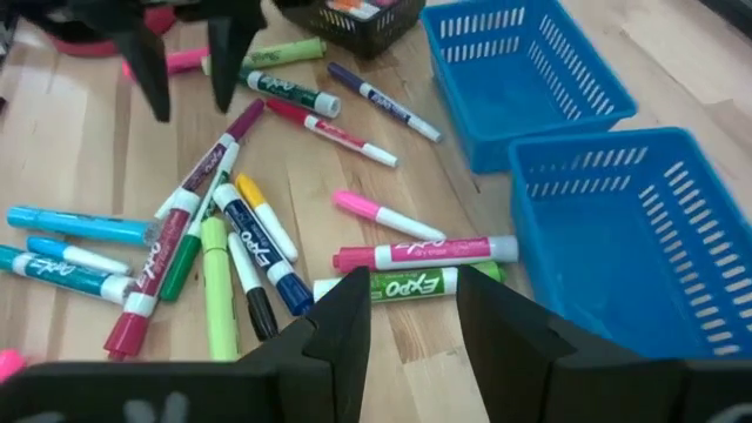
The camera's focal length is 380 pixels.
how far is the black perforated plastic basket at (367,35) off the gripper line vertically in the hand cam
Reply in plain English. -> Viewed through the wrist-mounted camera, the black perforated plastic basket at (367,35) is displaced vertically from the gripper's boresight by 8.6 centimetres up.
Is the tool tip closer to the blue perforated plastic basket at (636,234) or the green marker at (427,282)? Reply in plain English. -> Comparing distances from the fingertips to the blue perforated plastic basket at (636,234) and to the green marker at (427,282), the shorter one belongs to the green marker.
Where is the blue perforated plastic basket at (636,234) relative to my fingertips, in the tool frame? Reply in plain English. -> Using the gripper's own axes, the move from the fingertips to the blue perforated plastic basket at (636,234) is 16.7 centimetres right, 4.9 centimetres down and 14.4 centimetres forward.
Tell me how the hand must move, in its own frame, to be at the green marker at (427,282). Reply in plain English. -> Measured from the fingertips in the gripper frame, the green marker at (427,282) lies 2.0 centimetres right, 6.8 centimetres down and 11.3 centimetres forward.
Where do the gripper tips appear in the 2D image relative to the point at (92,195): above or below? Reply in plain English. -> In the 2D image, the gripper tips are below the point at (92,195).
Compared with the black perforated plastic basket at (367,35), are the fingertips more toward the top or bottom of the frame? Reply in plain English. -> The fingertips are nearer the bottom of the frame than the black perforated plastic basket at (367,35).
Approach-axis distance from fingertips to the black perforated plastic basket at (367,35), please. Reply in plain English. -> Depth-wise, along the approach, the black perforated plastic basket at (367,35) lies in front of the fingers by 28.4 centimetres.
